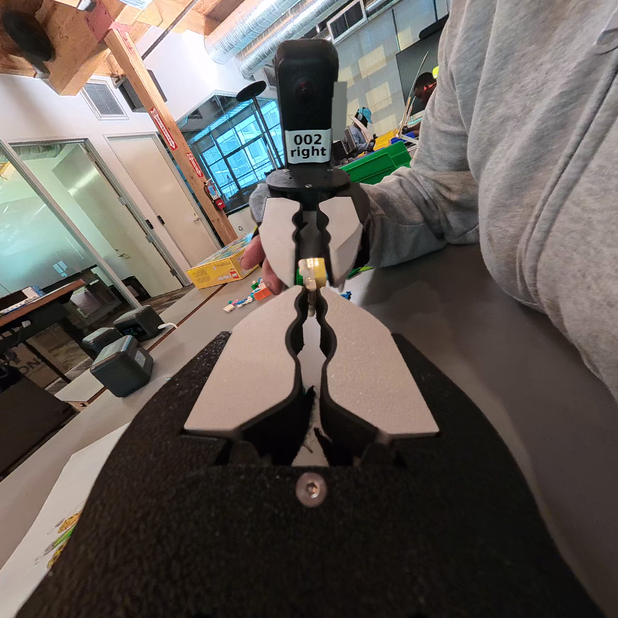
depth to the surface at (172, 137):
319.1 cm.
direct distance the grey table @ (435, 334)–the yellow lego box @ (217, 271):
56.9 cm.
sensor-to-yellow lego box @ (217, 271) distance:
66.2 cm.
